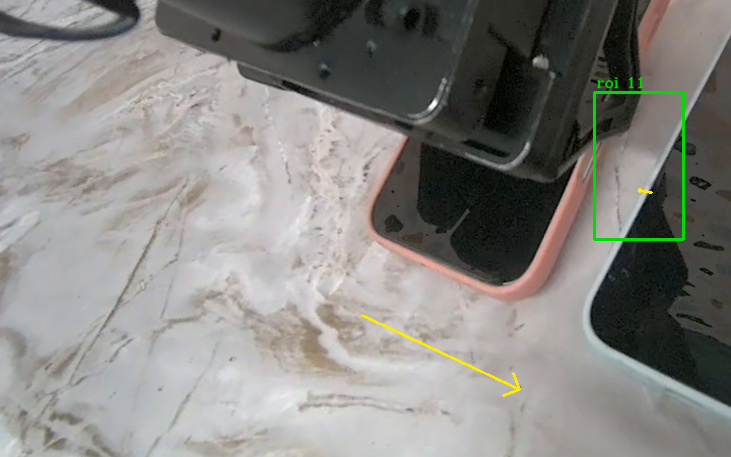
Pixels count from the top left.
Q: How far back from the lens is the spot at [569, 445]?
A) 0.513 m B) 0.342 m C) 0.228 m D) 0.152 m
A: D
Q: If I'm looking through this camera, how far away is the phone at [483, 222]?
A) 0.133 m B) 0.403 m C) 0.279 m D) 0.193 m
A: D
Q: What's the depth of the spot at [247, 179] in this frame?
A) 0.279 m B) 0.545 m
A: A
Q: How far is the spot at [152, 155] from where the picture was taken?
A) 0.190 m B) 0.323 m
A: B
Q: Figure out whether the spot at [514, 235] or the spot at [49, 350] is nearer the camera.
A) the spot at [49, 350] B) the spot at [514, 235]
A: B
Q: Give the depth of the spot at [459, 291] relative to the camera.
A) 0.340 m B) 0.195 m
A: B
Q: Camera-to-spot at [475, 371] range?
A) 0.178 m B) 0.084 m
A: A
